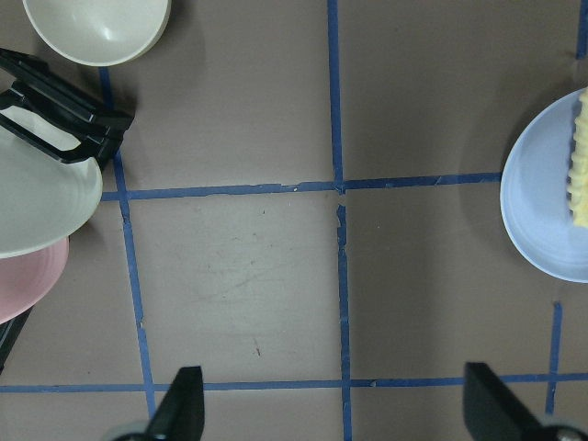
Tell me which way, left or right, the TCP should go for the bowl at (95, 32).
1. left
2. right

1.

Along the line the hand is pointing, how far ahead of the fingertips does the bowl at (95, 32) lie?
1. 29.5 centimetres
2. 14.6 centimetres

1.

State the up/down offset of the bowl at (95, 32) from the gripper's pointing line in the end effector's frame.
1. up 21.7 centimetres
2. down 21.7 centimetres

1.

